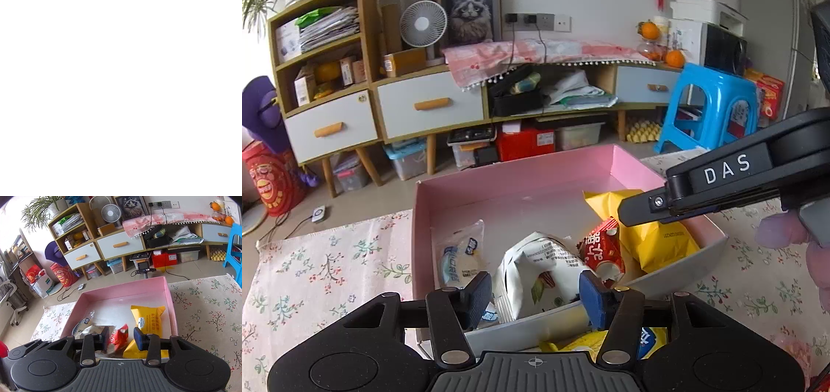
If I'm looking through this camera, how far away is the yellow bag @ x=150, y=318, in centimetres?

~19.0 centimetres.

For this image, determine the depth of the pink box @ x=121, y=285. Give it in centimetres.

~29.7 centimetres.

Along the viewing direction, how far away is the point at x=44, y=250, in centimetres?

~118.7 centimetres.

Range to the red packet @ x=118, y=337, in centimetres?

~19.3 centimetres.

